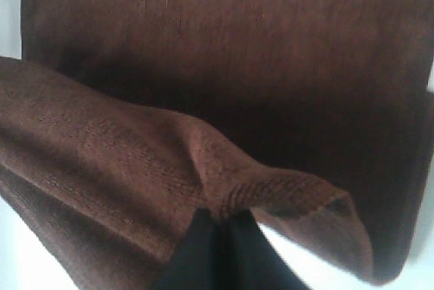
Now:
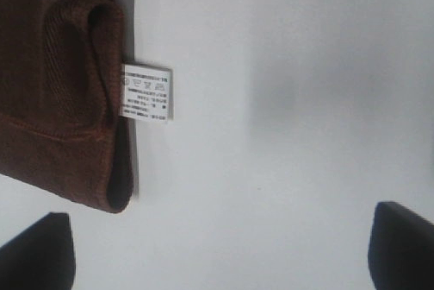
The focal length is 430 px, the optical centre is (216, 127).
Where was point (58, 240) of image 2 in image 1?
on the gripper
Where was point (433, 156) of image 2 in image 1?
out of view
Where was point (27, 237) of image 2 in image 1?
on the gripper
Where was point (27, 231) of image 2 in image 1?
on the gripper
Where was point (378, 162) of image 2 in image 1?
out of view
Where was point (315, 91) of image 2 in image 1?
out of view
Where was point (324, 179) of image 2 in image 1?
out of view
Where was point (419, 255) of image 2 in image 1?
on the gripper
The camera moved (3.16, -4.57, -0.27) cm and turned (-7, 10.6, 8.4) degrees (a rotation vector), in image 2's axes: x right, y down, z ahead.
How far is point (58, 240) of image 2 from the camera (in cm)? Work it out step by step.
Match in image 1: it moves with the camera, so can't triangulate
Estimated depth ≈ 11.0 cm
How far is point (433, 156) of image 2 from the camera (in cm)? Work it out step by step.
Match in image 1: out of view, so can't triangulate
Estimated depth ≈ 15.4 cm
